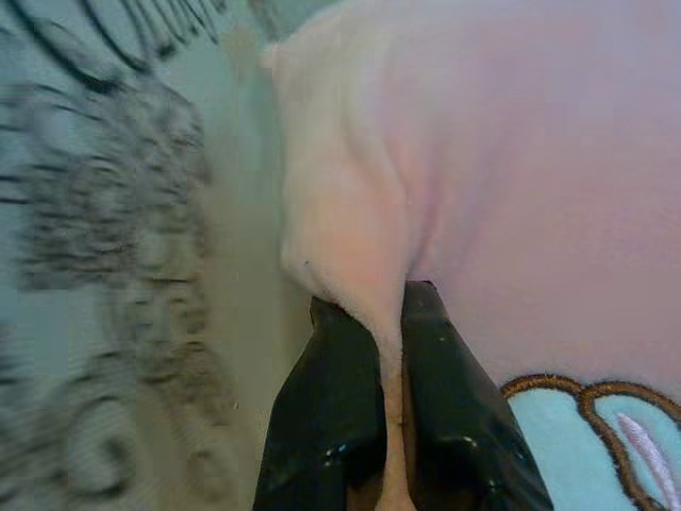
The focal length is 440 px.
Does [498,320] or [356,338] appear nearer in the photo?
[356,338]

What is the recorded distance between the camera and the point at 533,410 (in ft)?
0.302

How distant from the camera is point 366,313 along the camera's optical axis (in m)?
0.073

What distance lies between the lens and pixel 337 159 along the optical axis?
98 mm

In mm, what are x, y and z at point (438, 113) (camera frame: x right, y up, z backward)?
(23, 36, -107)

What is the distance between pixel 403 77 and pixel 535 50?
41 millimetres

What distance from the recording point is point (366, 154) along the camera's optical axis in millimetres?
96

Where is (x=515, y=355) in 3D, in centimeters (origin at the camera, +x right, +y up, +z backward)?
(3.8, -2.2, -9.8)

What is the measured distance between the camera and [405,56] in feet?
0.385

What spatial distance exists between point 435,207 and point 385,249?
0.022 metres

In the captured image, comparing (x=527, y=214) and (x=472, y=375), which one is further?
(x=527, y=214)

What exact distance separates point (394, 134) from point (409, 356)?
5.5 centimetres

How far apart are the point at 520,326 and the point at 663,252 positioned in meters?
0.039

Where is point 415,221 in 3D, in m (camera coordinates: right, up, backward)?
(0.015, 0.008, -0.095)

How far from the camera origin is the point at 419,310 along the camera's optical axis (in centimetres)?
7.5

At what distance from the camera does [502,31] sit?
0.122 metres

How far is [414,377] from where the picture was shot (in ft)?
0.218

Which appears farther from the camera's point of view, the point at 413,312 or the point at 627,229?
the point at 627,229

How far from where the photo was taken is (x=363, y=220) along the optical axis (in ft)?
0.283

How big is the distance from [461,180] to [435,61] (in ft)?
0.124
